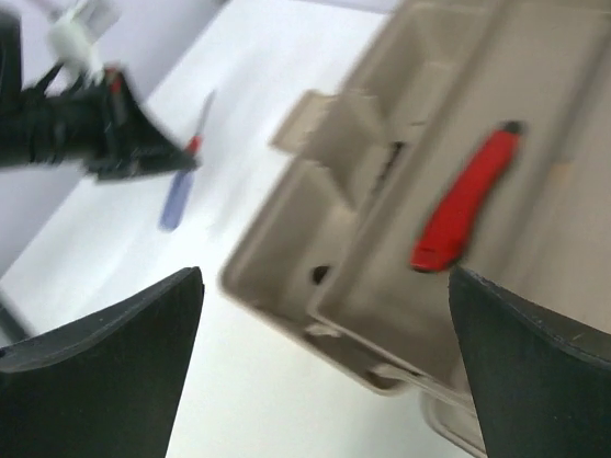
Question: Okay, the point at 392,50 versus the point at 12,190: which one's closer to the camera?
Answer: point at 392,50

Question: Is the point at 587,132 at less than 0.5 meters from the camera?
Answer: Yes.

Question: How much distance separates the camera from the point at 439,59? Measure in metres. Leave out the unit.
Answer: 0.553

Question: Which sits closer to the camera, the point at 191,329 or the point at 499,381, in this frame?
Answer: point at 499,381

Question: What's the distance to the point at 564,283 from the camera position? Measure in metres. Leave out the unit.
Answer: 0.254

